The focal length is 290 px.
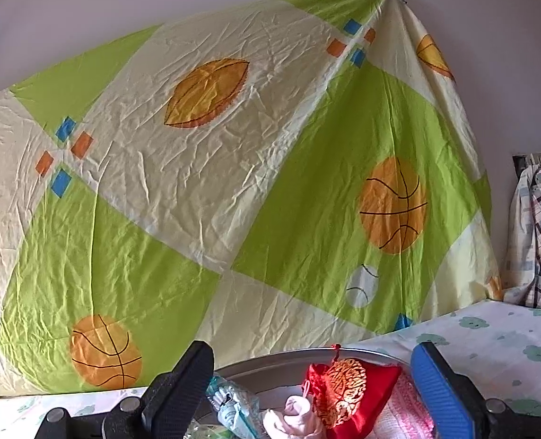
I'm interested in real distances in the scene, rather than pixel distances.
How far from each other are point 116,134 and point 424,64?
59.5 cm

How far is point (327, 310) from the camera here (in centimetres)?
44.6

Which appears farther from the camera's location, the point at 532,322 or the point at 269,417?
the point at 532,322

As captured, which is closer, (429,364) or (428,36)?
(429,364)

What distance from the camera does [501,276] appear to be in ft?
1.523

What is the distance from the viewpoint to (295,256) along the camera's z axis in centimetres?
45.3

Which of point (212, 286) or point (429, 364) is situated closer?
point (429, 364)

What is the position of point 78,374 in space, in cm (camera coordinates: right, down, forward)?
(-36.2, 25.4, 38.5)

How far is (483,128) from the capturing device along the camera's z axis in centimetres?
50.4

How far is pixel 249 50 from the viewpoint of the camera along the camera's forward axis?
17.81 inches

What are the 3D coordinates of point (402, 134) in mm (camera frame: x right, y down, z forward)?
(227, -159, 466)

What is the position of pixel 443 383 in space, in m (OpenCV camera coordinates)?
(0.055, 0.051, 0.070)

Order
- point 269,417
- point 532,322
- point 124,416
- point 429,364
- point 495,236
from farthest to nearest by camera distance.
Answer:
point 495,236
point 532,322
point 269,417
point 429,364
point 124,416

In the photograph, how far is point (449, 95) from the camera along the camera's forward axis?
0.466 m

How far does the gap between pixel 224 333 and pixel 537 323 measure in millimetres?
499

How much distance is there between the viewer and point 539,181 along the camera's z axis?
1.424ft

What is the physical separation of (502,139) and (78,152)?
34.50 inches

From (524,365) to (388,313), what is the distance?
0.843 ft

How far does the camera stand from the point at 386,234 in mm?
452

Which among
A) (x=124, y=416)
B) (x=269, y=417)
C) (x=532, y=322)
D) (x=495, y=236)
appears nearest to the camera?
(x=124, y=416)

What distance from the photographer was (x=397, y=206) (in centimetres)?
45.7

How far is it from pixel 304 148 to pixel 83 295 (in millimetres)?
424

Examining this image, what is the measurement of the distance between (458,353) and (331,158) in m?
0.354
